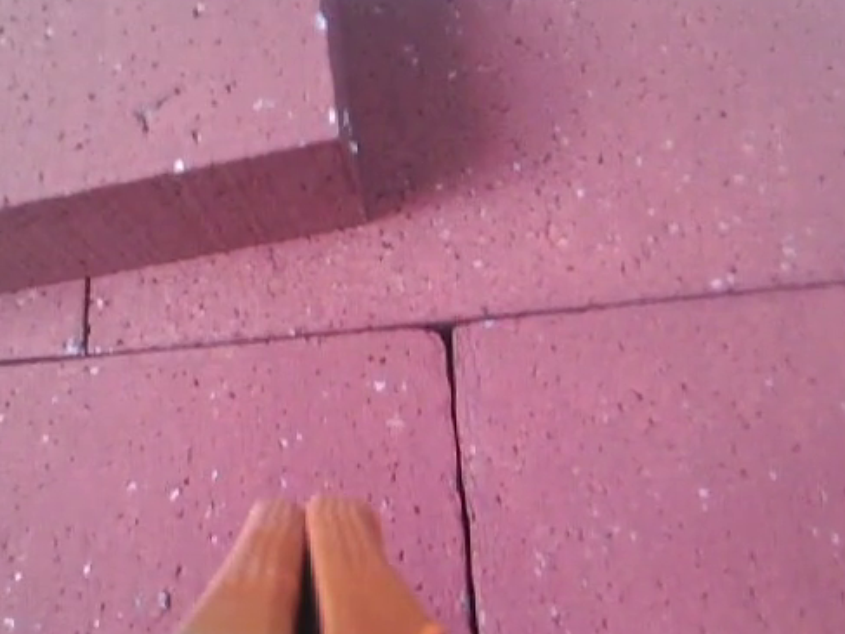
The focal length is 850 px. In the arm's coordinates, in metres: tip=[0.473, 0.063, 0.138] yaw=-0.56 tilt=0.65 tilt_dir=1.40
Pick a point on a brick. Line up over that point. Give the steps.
Brick: pixel (668, 457)
Where the gripper would land: (417, 551)
Gap right in the picture ~ 0.064 m
Gap up in the picture ~ 0.025 m
Picture right, in the arm's axes = (cos(yaw), sin(yaw)) = (cos(-0.56), sin(-0.56)) = (0.847, -0.531)
Picture up, in the arm's axes = (-sin(yaw), cos(yaw)) = (0.531, 0.847)
Move = gap right * picture right + gap up * picture up = 0.064 * (0.847, -0.531) + 0.025 * (0.531, 0.847) = (0.067, -0.013) m
New position = tip + move = (0.473, 0.063) + (0.067, -0.013) = (0.540, 0.050) m
Distance to move = sqrt(0.067**2 + (-0.013)**2) = 0.068 m
Lined up before the move (within 0.02 m)? 0.068 >= 0.02, so no
